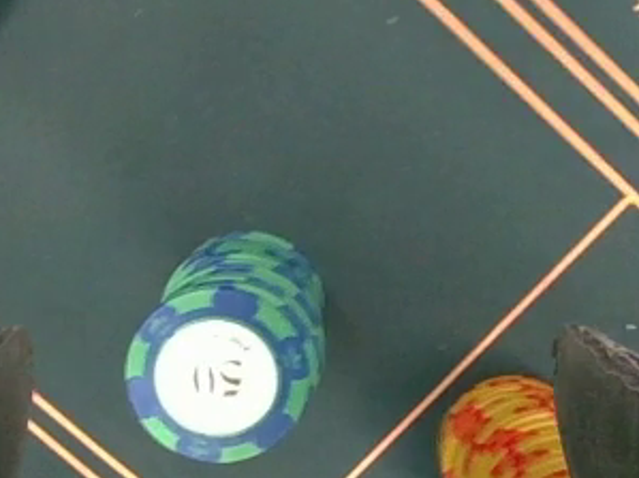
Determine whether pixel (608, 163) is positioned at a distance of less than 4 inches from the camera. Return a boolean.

false

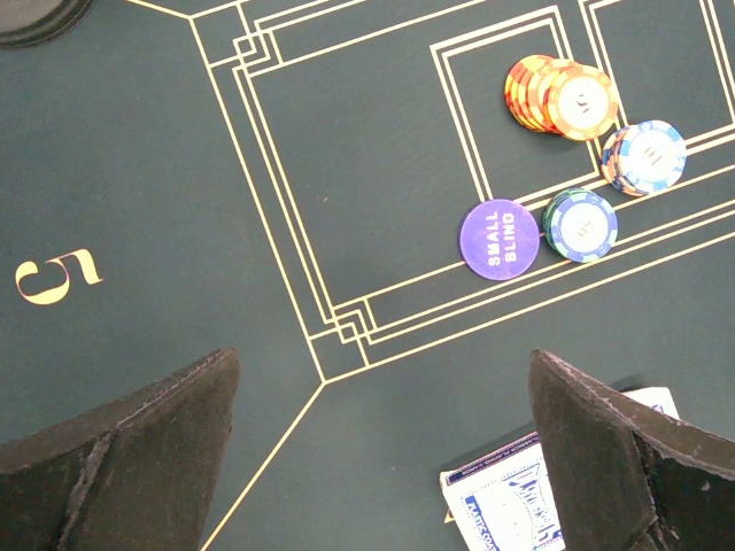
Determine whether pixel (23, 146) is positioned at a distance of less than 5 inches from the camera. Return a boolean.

false

